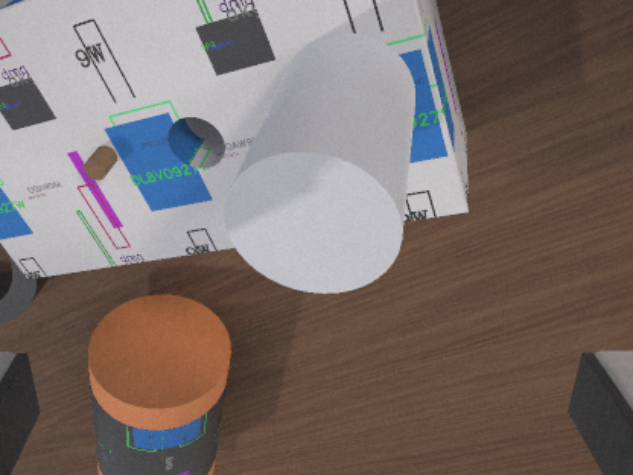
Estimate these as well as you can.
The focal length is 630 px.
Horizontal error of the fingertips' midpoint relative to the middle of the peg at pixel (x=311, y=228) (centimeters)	1.5
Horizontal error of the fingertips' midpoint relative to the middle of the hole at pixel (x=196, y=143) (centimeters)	4.5
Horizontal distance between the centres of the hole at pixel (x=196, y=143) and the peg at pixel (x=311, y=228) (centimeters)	4.6
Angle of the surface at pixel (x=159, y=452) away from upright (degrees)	70
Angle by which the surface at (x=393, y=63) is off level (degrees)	89
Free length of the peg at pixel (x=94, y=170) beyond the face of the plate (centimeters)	0.8
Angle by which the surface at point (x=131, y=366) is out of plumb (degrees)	0
